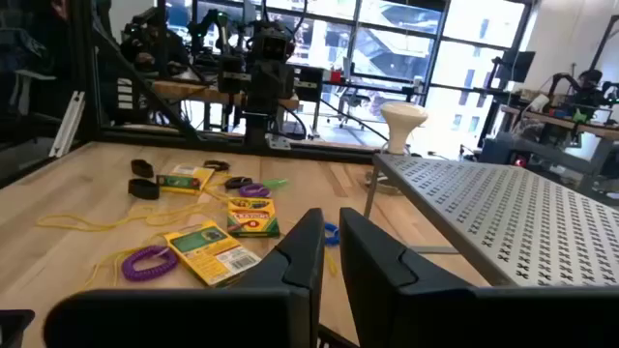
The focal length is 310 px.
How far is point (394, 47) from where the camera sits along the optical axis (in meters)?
4.290

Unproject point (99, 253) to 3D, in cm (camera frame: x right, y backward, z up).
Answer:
(-23.5, -35.3, -9.2)

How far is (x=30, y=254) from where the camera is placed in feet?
1.103

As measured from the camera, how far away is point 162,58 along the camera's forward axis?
1736 millimetres

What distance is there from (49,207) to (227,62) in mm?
339

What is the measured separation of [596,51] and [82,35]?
427.9cm

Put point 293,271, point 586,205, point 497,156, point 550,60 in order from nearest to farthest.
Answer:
point 293,271
point 586,205
point 497,156
point 550,60

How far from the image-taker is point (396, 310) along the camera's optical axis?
6.2cm

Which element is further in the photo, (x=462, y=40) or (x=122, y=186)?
(x=462, y=40)

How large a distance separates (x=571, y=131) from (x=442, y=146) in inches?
63.99

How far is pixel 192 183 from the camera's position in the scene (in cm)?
53.0

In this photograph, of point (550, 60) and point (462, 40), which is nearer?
point (550, 60)

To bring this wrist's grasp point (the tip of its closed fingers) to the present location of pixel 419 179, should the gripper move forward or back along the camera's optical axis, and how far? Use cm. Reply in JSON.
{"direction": "forward", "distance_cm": 21.2}

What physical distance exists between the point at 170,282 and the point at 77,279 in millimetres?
89

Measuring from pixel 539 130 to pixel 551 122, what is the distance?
1.117ft

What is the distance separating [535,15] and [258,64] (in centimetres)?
470.6

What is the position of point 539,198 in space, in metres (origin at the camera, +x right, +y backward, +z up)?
(0.236, -0.319, -0.027)

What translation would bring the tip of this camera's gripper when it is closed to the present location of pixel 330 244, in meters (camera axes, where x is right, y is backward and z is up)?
(0.020, -0.322, -0.079)

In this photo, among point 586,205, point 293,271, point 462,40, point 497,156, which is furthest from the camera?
point 462,40

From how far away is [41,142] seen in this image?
2.080ft

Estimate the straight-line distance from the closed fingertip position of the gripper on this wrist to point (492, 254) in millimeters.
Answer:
152

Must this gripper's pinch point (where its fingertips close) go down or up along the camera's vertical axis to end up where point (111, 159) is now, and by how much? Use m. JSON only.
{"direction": "up", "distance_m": 0.043}

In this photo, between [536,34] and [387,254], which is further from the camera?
[536,34]

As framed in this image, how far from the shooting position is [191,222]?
44.1 cm

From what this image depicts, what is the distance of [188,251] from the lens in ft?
1.190

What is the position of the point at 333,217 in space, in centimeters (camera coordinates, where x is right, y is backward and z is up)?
(4.1, -51.3, -7.2)

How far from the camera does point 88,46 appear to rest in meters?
0.620
